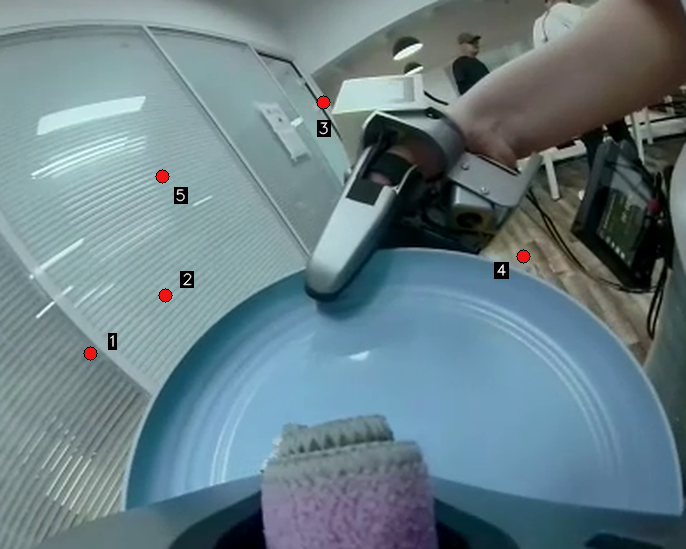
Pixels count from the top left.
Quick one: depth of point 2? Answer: 30.3 inches.
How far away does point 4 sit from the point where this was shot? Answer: 66.0 inches.
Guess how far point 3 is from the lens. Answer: 113.5 inches.
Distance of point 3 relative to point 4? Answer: 102.5 inches.
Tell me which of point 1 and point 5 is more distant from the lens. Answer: Point 5.
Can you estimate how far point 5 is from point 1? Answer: 27.7 inches.
